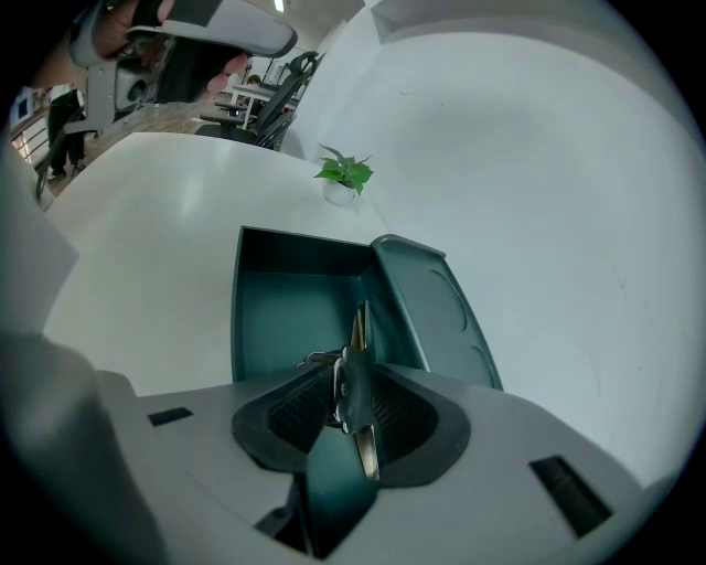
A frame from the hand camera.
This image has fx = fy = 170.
pixel (487, 252) further from lens than pixel (353, 159)
(A) No
(B) Yes
=> A
nearer the camera? pixel (296, 219) or pixel (485, 374)
(A) pixel (296, 219)
(B) pixel (485, 374)
=> B
Where along the depth axis is pixel (490, 184), counting from the camera?
(A) 19 centimetres
(B) 9 centimetres
=> A
From where this photo was taken, how far away is pixel (420, 263)?
(A) 5 centimetres
(B) 12 centimetres
(C) 8 centimetres
(D) 20 centimetres
=> D
